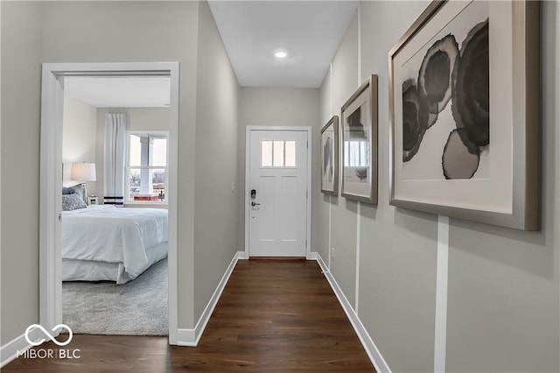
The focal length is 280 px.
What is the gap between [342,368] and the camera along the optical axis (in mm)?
1775

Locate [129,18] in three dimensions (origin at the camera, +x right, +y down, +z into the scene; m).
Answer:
(-1.09, -1.21, 2.03)

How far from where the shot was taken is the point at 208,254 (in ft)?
8.10

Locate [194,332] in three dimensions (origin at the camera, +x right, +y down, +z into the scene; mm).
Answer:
(-612, 1045, 2008)

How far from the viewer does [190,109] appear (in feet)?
6.55

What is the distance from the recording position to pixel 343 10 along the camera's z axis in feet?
7.80

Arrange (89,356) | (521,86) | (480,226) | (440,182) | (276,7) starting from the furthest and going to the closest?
1. (276,7)
2. (89,356)
3. (440,182)
4. (480,226)
5. (521,86)

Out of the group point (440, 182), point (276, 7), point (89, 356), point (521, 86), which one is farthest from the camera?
point (276, 7)

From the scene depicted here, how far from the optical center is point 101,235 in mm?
3115

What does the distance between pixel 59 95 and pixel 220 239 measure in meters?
1.87

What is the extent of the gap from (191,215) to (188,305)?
64 centimetres

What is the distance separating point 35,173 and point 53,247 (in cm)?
55

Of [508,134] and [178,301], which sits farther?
[178,301]

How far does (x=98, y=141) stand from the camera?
568cm

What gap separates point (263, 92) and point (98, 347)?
11.8ft

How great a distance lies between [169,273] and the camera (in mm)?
2010

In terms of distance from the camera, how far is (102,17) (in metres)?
2.03

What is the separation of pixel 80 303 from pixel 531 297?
10.7 feet

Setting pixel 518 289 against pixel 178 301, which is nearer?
pixel 518 289

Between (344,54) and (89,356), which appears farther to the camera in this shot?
(344,54)

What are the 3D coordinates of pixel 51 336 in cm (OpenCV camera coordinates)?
(-169, 111, 206)

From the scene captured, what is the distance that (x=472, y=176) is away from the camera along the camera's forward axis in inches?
37.0

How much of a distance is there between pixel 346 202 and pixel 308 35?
66.8 inches
